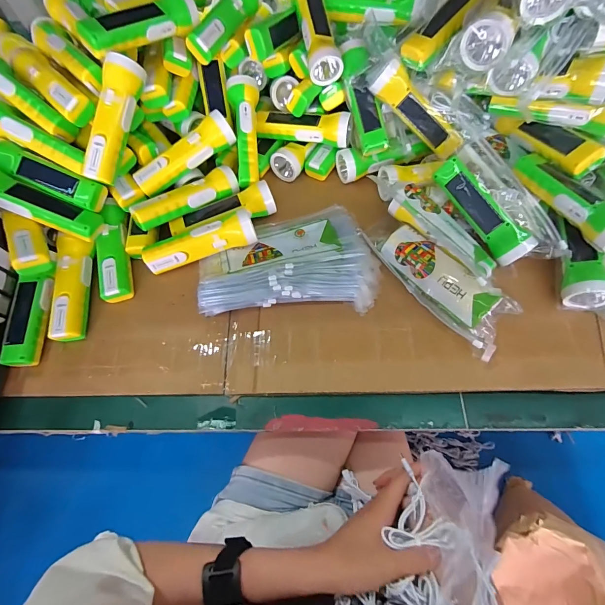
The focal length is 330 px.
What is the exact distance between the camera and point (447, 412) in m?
0.42

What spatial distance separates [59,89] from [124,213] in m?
0.18

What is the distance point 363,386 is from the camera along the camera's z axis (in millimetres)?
438

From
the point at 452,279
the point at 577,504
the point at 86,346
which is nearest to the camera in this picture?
the point at 452,279

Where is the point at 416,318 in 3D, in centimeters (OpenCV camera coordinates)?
(15.8, 2.2, 46.4)

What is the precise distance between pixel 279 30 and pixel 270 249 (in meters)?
0.36

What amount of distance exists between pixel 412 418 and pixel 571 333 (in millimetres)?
239

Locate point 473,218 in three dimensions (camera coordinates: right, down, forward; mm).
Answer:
(243, -119, 475)

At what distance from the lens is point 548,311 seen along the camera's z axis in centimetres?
45.2

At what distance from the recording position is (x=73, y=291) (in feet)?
1.59

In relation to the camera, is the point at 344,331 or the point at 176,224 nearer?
the point at 344,331

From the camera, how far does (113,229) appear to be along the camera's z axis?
0.52 meters

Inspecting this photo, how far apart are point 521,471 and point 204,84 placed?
133.5 cm

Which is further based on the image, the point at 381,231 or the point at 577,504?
the point at 577,504

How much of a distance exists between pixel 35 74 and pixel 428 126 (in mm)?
595

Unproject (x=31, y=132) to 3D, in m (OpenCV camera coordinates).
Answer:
(-0.380, -0.238, 0.469)

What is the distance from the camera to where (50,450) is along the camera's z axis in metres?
1.13

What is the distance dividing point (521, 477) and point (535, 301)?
82.8cm

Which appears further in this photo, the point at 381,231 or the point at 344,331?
the point at 381,231

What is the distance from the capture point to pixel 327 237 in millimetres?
519

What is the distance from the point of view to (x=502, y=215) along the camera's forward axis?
45.6cm

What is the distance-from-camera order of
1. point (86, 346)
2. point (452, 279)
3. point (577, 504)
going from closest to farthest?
point (452, 279), point (86, 346), point (577, 504)

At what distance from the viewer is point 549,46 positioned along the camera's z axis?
0.42 m
